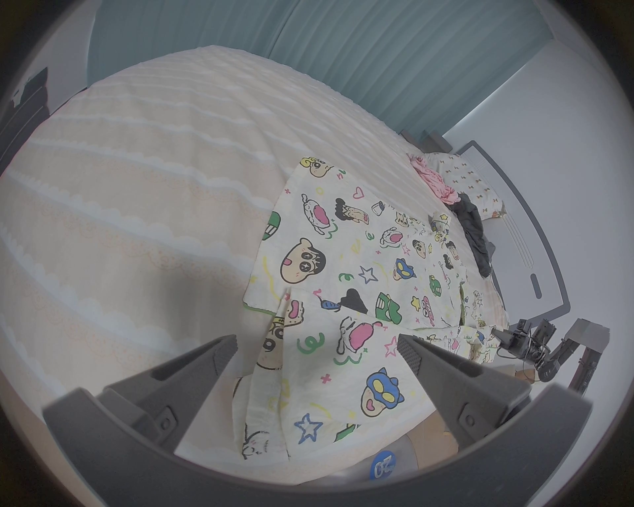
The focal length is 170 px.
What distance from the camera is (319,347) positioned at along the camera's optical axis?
12.5 centimetres

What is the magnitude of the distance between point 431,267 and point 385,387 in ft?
0.93

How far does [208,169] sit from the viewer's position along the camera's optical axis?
16.1 centimetres

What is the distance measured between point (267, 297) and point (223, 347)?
2.41 inches

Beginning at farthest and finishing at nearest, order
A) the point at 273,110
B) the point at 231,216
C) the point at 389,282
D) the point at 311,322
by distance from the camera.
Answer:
1. the point at 273,110
2. the point at 389,282
3. the point at 231,216
4. the point at 311,322

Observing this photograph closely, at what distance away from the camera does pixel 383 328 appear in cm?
16.3

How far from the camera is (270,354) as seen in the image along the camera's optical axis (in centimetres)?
11.1

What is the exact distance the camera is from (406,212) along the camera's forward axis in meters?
0.37

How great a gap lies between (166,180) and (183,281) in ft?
0.36

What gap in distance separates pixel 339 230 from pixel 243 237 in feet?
0.38

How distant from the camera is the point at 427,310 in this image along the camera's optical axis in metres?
0.24

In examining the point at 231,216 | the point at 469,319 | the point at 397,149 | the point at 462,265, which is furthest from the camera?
the point at 397,149

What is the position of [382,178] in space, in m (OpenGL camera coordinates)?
(0.164, 0.187, -0.391)

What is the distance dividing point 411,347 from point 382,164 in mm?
500

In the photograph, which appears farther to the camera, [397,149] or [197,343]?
[397,149]

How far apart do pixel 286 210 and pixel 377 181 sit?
0.28 m

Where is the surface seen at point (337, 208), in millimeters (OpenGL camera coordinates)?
(29, 63, -235)

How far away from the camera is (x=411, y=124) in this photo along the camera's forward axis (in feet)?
4.12

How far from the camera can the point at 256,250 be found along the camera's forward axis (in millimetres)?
152

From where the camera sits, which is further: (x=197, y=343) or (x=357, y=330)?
(x=357, y=330)

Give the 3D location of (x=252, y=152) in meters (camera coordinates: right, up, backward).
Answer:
(-0.086, 0.137, -0.204)

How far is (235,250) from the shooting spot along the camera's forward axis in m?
0.14

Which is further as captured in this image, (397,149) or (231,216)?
(397,149)
